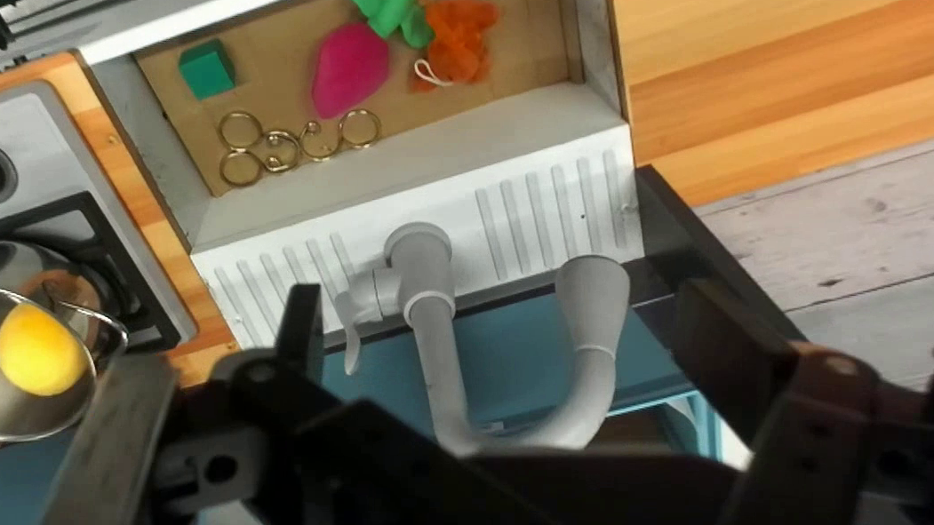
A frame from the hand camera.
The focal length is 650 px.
**Width of the yellow ball at x=41, y=352 greater than 3 cm? True or false?**
True.

**Camera-to-yellow ball at x=41, y=352 range? Answer in a sentence.**
The image puts the yellow ball at x=41, y=352 at a depth of 39.7 cm.

